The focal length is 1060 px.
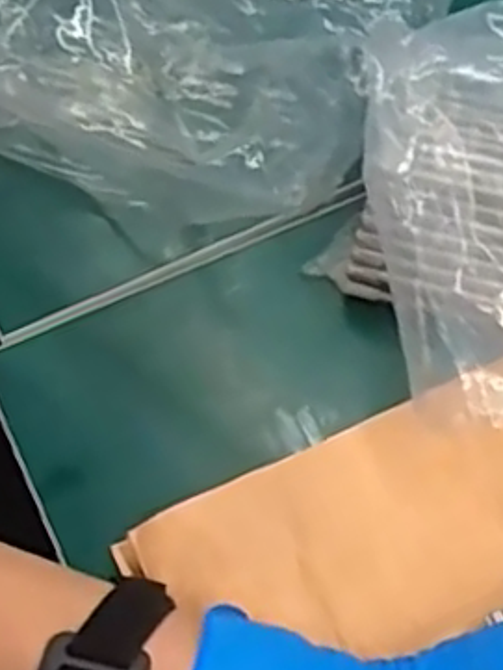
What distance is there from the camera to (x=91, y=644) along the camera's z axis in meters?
0.358

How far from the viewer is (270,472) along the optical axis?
1.409 feet

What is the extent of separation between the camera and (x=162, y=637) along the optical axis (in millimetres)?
365

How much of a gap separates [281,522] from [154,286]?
13.8 cm

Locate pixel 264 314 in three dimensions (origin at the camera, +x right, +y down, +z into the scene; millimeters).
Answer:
(6, -10, 498)

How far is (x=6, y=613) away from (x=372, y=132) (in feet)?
0.751

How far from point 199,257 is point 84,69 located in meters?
0.137

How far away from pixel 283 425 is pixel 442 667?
12.6 cm

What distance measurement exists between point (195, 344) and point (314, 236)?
0.076 metres

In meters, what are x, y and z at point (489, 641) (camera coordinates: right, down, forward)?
(0.080, 0.103, 0.366)

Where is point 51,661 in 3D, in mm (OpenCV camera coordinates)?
(-65, 106, 354)

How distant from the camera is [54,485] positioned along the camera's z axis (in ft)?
1.489

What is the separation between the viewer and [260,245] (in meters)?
0.501

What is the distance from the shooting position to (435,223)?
0.435 m

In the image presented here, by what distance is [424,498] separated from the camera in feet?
1.391

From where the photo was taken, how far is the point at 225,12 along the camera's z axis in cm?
58.4

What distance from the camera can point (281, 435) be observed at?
44.7 cm
